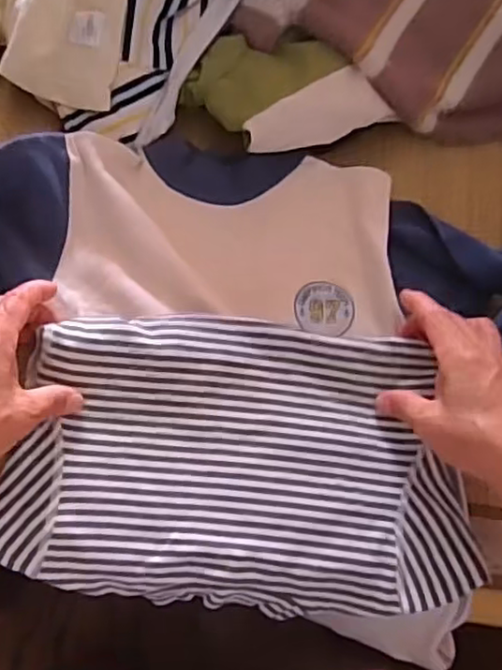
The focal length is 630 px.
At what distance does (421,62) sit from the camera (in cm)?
56.8

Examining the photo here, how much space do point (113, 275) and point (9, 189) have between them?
0.322ft

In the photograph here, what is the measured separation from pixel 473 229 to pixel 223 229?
0.695 ft

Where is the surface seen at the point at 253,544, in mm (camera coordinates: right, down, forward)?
(1, 149, 440)

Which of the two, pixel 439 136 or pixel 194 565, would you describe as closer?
pixel 194 565

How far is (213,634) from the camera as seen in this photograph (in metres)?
0.836

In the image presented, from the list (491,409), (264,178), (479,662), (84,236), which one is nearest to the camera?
(491,409)

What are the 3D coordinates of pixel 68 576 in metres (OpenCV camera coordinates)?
(-0.126, 0.167, 0.413)

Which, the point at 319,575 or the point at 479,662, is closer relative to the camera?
the point at 319,575

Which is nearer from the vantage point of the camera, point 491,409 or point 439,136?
point 491,409

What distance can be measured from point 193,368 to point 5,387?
14.2 centimetres

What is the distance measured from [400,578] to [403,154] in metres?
0.355

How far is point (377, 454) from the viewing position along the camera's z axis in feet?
1.560

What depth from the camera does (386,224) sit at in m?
0.535

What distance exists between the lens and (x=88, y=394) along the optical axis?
44.2 centimetres

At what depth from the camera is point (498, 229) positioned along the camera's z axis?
0.573m

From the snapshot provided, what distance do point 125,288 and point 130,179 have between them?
0.093 m

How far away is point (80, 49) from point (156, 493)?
0.350 m

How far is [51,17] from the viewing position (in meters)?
0.496

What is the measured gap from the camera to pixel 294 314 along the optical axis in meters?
0.514

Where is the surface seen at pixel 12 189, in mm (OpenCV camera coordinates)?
(-175, -106, 456)

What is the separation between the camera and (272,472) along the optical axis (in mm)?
462

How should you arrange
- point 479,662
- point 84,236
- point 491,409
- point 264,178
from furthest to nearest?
point 479,662 → point 264,178 → point 84,236 → point 491,409
